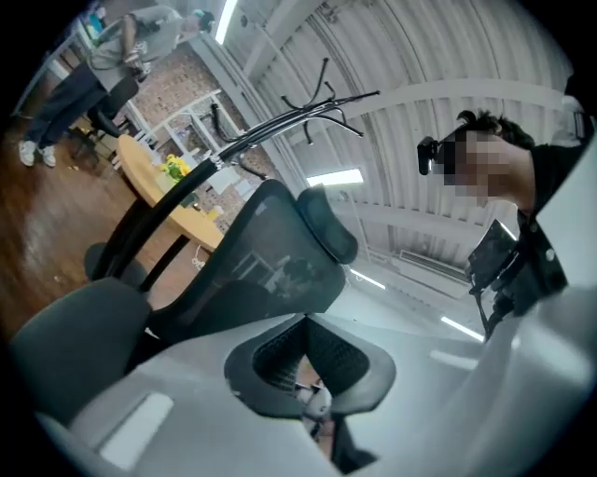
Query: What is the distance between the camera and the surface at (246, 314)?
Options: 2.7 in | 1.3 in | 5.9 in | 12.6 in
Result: 12.6 in
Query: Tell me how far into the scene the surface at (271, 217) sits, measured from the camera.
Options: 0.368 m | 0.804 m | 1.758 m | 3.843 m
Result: 0.368 m
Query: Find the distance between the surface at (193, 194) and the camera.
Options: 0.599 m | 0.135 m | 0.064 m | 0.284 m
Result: 0.599 m
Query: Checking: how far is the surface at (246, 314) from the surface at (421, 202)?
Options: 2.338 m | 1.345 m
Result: 2.338 m
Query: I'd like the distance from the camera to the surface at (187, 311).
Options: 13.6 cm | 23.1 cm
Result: 23.1 cm
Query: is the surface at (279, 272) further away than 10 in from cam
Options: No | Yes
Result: Yes
